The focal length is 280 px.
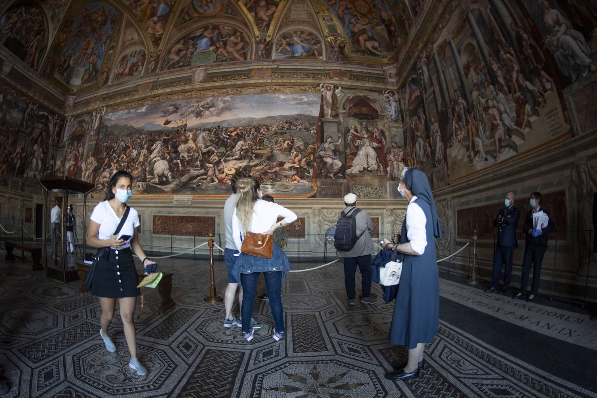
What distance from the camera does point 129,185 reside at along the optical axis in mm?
2359

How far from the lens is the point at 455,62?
7.83 meters

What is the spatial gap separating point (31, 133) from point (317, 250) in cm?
1420

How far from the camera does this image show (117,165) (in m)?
13.0

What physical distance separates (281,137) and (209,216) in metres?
4.48

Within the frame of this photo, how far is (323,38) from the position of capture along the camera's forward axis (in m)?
12.6

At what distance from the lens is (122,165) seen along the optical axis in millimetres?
12878

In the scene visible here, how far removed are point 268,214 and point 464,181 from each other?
7.35 metres

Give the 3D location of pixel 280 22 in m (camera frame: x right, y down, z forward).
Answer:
(-0.82, -8.00, 12.57)

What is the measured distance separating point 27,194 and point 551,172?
18.8 meters

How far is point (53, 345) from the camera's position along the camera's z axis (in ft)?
9.52

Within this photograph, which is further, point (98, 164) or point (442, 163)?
point (98, 164)

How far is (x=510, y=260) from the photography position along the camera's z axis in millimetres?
5068

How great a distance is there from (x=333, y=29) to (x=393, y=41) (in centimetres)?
272

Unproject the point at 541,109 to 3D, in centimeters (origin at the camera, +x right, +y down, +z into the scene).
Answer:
(480, -178, 552)

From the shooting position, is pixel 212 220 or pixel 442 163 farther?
pixel 212 220

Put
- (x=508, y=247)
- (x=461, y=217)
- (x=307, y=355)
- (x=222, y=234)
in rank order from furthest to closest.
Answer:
1. (x=222, y=234)
2. (x=461, y=217)
3. (x=508, y=247)
4. (x=307, y=355)

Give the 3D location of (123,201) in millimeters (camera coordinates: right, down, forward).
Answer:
(-1442, 23, 2275)

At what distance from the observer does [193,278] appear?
21.3 ft

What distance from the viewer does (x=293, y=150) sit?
1167cm

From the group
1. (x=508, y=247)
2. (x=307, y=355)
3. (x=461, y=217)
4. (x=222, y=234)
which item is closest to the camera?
(x=307, y=355)

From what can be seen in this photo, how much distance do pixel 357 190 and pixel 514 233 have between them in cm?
678
